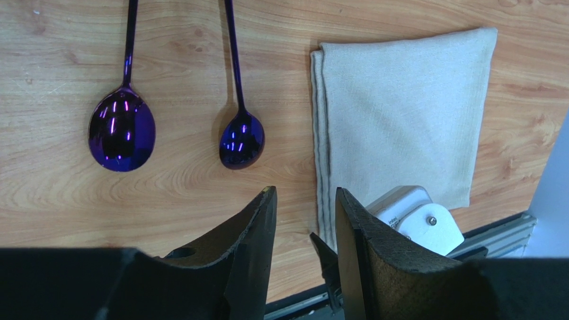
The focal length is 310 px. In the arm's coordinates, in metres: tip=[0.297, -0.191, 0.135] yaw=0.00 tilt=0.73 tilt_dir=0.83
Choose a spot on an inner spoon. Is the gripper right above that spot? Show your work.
Inner spoon: at (241, 138)
Where the gripper would land: (233, 135)
Offset right in the picture ≈ 0.005 m
Offset up in the picture ≈ -0.003 m
Picture right, in the arm's axes = (cos(yaw), sin(yaw)) = (cos(0.00), sin(0.00)) = (1.000, 0.000)
Picture up, in the arm's axes = (-sin(yaw), cos(yaw)) = (0.000, 1.000)
Move = offset right * picture right + offset up * picture up = 0.005 * (1.000, 0.000) + (-0.003) * (0.000, 1.000) = (0.005, -0.003) m
Target = tip + move = (0.297, -0.191) + (0.005, -0.003) = (0.302, -0.194) m
Length of the move = sqrt(0.005^2 + (-0.003)^2) = 0.006 m
Lined up (within 0.02 m)? 0.006 < 0.02, so yes
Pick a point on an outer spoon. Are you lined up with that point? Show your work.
Outer spoon: at (122, 127)
Where the gripper would land: (233, 135)
Offset right in the picture ≈ -0.073 m
Offset up in the picture ≈ 0.018 m
Picture right, in the arm's axes = (cos(yaw), sin(yaw)) = (cos(0.00), sin(0.00)) = (1.000, 0.000)
Picture up, in the arm's axes = (-sin(yaw), cos(yaw)) = (0.000, 1.000)
Move = offset right * picture right + offset up * picture up = -0.073 * (1.000, 0.000) + 0.018 * (0.000, 1.000) = (-0.073, 0.018) m
Target = tip + move = (0.297, -0.191) + (-0.073, 0.018) = (0.224, -0.173) m
Length of the move = sqrt((-0.073)^2 + 0.018^2) = 0.075 m
Lined up (within 0.02 m)? 0.075 >= 0.02, so no
